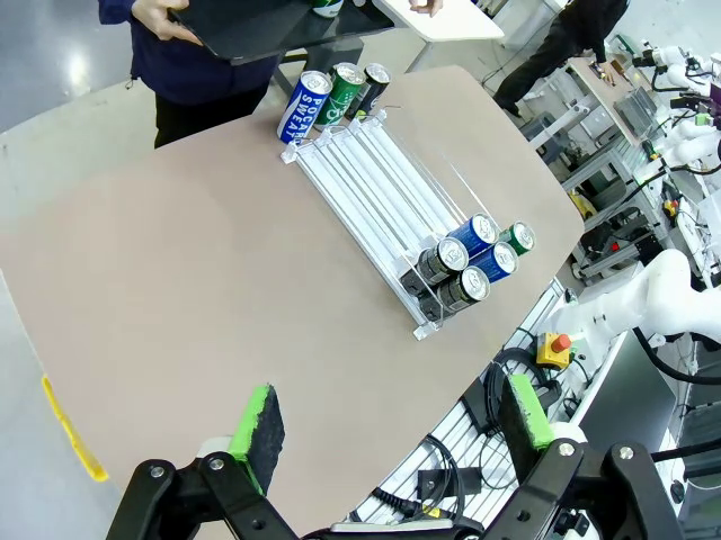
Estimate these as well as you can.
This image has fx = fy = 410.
The spot at column 83, row 317 appears at a camera distance of 0.435 m.
The spot at column 613, row 404 appears at a camera distance of 0.931 m.
The spot at column 557, row 89 appears at a camera distance of 3.103 m.
The spot at column 178, row 26 appears at a camera distance of 0.493 m.
The spot at column 551, row 174 appears at a camera distance of 1.032 m.
